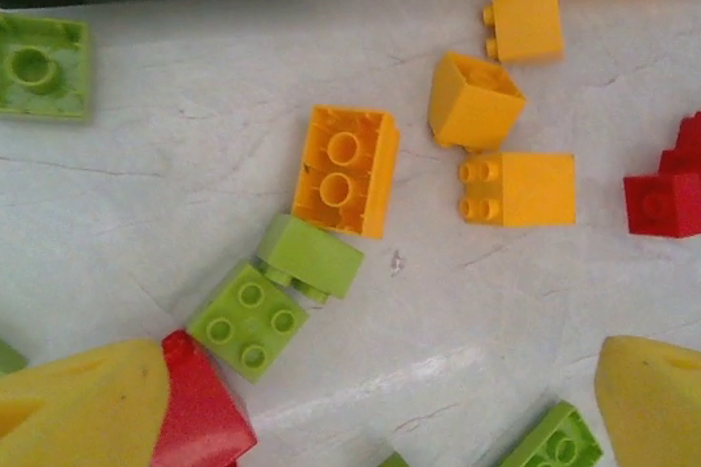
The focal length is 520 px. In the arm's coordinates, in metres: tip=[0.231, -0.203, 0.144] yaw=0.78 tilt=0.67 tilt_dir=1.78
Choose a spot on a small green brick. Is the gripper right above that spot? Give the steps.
Small green brick: pixel (560, 450)
Where the gripper would land: (263, 291)
Gap right in the image ≈ 0.147 m
Gap up in the image ≈ -0.086 m
Image right, in the arm's axes = (cos(yaw), sin(yaw)) = (cos(0.78), sin(0.78)) = (0.711, 0.703)
Image up, in the arm's axes = (-sin(yaw), cos(yaw)) = (-0.703, 0.711)
Move = gap right · image right + gap up · image up = 0.147 · (0.711, 0.703) + (-0.086) · (-0.703, 0.711) = (0.165, 0.042) m
Goal = tip + move = (0.231, -0.203) + (0.165, 0.042) = (0.396, -0.161) m
Distance to move = √(0.165² + 0.042²) = 0.170 m
Lined up (within 0.02 m)? 0.170 ≥ 0.02, so no
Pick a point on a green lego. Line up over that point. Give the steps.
Green lego: pixel (247, 322)
Where the gripper would land: (263, 291)
Gap right in the image ≈ -0.006 m
Gap up in the image ≈ -0.010 m
Image right, in the arm's axes = (cos(yaw), sin(yaw)) = (cos(0.78), sin(0.78)) = (0.711, 0.703)
Image up, in the arm's axes = (-sin(yaw), cos(yaw)) = (-0.703, 0.711)
Move = gap right · image right + gap up · image up = -0.006 · (0.711, 0.703) + (-0.010) · (-0.703, 0.711) = (0.003, -0.011) m
Goal = tip + move = (0.231, -0.203) + (0.003, -0.011) = (0.234, -0.214) m
Distance to move = √(0.003² + (-0.011)²) = 0.011 m
Lined up already (within 0.02 m)? 0.011 < 0.02, so yes
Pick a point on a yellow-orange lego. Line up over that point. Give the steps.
Yellow-orange lego: pixel (344, 186)
Where the gripper would land: (263, 291)
Gap right in the image ≈ 0.030 m
Gap up in the image ≈ 0.039 m
Image right, in the arm's axes = (cos(yaw), sin(yaw)) = (cos(0.78), sin(0.78)) = (0.711, 0.703)
Image up, in the arm's axes = (-sin(yaw), cos(yaw)) = (-0.703, 0.711)
Move = gap right · image right + gap up · image up = 0.030 · (0.711, 0.703) + 0.039 · (-0.703, 0.711) = (-0.006, 0.049) m
Goal = tip + move = (0.231, -0.203) + (-0.006, 0.049) = (0.225, -0.154) m
Distance to move = √((-0.006)² + 0.049²) = 0.049 m
Lined up already (within 0.02 m)? 0.049 ≥ 0.02, so no
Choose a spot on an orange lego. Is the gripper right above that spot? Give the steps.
Orange lego: pixel (478, 102)
Where the gripper would land: (263, 291)
Gap right in the image ≈ 0.087 m
Gap up in the image ≈ 0.075 m
Image right, in the arm's axes = (cos(yaw), sin(yaw)) = (cos(0.78), sin(0.78)) = (0.711, 0.703)
Image up, in the arm's axes = (-sin(yaw), cos(yaw)) = (-0.703, 0.711)
Move = gap right · image right + gap up · image up = 0.087 · (0.711, 0.703) + 0.075 · (-0.703, 0.711) = (0.009, 0.114) m
Goal = tip + move = (0.231, -0.203) + (0.009, 0.114) = (0.240, -0.089) m
Distance to move = √(0.009² + 0.114²) = 0.114 m
Lined up (within 0.02 m)? 0.114 ≥ 0.02, so no
